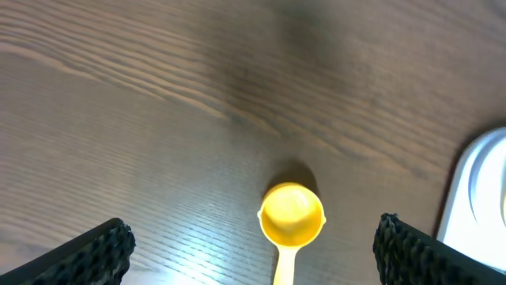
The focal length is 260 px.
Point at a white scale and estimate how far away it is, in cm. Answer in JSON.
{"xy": [471, 233], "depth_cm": 27.2}
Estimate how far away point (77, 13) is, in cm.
29.5
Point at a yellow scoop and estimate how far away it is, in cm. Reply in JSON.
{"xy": [290, 214], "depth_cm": 28.4}
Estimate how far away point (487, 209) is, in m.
0.264
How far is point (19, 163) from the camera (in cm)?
27.8
